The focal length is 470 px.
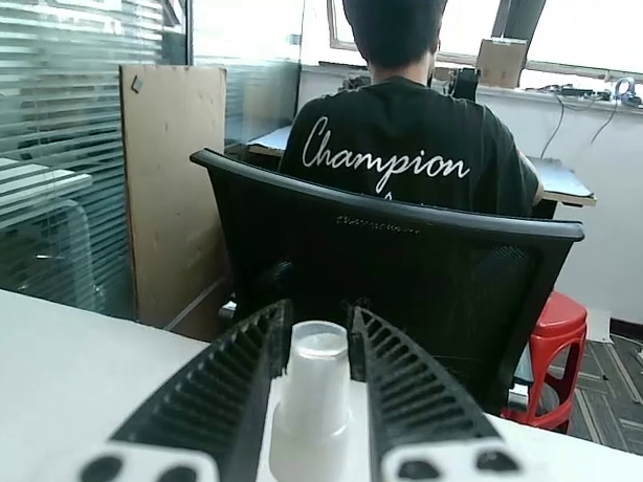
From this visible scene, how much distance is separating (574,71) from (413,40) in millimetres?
1540

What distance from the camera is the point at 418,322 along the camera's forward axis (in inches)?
25.22

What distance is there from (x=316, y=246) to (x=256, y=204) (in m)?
0.095

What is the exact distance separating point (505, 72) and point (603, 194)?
665mm

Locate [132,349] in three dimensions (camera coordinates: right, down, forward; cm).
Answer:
(-21.1, 12.1, 53.6)

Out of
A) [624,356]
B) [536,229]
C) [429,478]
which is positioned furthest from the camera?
[624,356]

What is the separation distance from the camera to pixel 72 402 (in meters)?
0.457

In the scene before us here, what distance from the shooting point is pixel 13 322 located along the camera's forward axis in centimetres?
56.0

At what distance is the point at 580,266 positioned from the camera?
2.100m

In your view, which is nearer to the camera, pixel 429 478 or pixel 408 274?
pixel 429 478

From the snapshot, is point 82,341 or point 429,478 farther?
point 82,341

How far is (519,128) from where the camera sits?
200.9cm

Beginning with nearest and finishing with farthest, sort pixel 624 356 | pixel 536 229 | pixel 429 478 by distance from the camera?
pixel 429 478, pixel 536 229, pixel 624 356

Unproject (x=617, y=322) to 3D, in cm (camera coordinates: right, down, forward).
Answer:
(135.9, 37.3, 214.1)

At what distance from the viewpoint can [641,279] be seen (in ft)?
6.738

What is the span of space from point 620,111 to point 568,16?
45.7cm

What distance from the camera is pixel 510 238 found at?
1.721ft

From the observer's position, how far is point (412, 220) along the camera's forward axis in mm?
537

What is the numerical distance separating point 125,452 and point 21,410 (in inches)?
18.10

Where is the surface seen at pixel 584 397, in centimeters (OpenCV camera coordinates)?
(94.4, 56.2, 167.2)

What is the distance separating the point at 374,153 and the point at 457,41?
5.144 feet

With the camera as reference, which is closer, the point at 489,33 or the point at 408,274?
the point at 408,274

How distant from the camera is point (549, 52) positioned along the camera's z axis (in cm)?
201.5
